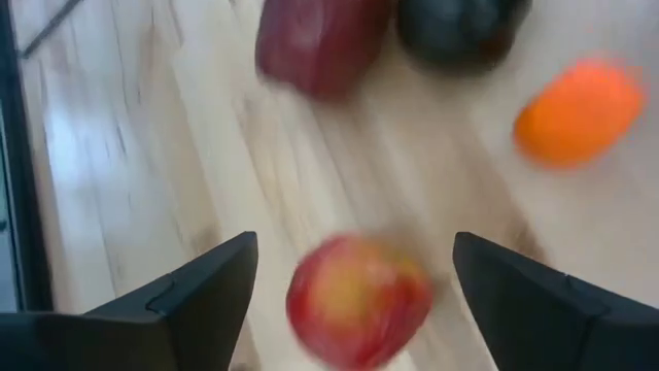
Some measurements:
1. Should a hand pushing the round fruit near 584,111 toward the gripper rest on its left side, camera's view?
No.
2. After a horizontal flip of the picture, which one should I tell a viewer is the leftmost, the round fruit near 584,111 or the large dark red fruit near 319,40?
The round fruit.
